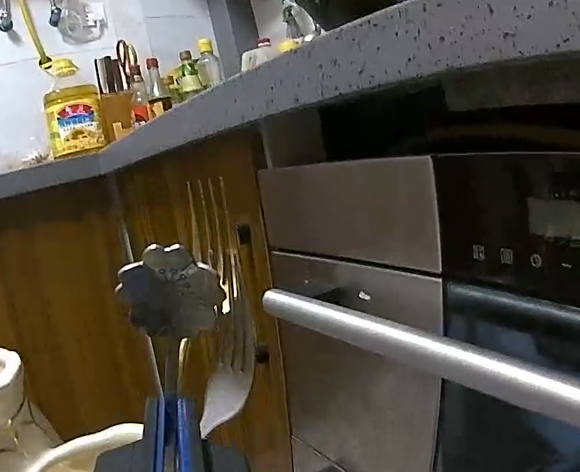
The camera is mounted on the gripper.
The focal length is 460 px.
Of pixel (20,31) and pixel (304,245), the one with the larger depth is pixel (20,31).
Of pixel (482,8) and pixel (148,78), the one with the larger depth is pixel (148,78).
The distance of pixel (246,26) from pixel (482,8) is about 46.1 in.
In the real scene, pixel (148,78) and pixel (63,70) are separated by 10.8 in, point to point.
